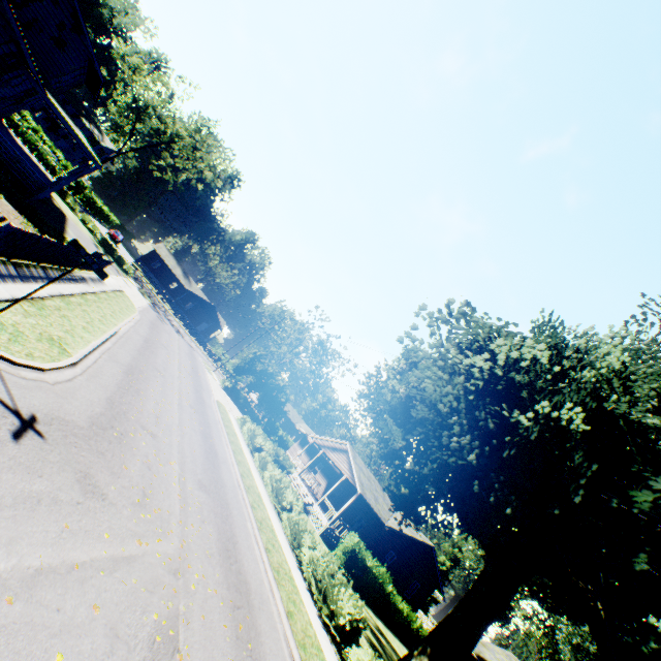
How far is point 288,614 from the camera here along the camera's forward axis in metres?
9.81

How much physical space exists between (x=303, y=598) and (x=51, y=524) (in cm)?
1032

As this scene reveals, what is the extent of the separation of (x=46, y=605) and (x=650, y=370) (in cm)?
1740

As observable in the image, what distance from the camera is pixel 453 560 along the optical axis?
62.8 m

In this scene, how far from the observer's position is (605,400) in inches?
504

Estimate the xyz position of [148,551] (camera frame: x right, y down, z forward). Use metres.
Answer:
(-3.50, 4.24, 6.35)

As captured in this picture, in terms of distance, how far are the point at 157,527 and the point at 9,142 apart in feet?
90.9

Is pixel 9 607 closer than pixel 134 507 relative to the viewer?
Yes

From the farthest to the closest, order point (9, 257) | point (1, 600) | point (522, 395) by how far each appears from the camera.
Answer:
point (522, 395) → point (9, 257) → point (1, 600)

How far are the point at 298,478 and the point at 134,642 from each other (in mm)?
28954

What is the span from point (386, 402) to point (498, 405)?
27.2 feet

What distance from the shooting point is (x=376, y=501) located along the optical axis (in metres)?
29.0

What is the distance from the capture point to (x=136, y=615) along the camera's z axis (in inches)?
199

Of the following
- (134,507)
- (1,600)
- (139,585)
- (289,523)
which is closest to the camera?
(1,600)

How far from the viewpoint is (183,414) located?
1570 centimetres

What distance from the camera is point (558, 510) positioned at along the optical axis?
362 inches

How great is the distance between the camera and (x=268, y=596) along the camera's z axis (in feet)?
31.9

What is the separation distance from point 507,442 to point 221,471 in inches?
464

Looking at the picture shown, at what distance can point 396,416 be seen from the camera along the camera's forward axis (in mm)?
20062

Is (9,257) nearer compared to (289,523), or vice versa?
(9,257)

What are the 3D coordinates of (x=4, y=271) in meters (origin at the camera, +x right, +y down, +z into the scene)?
(-9.19, -1.67, 9.32)

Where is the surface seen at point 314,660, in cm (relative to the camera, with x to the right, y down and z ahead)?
(-44, 911, 912)

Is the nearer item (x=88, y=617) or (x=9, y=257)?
(x=88, y=617)
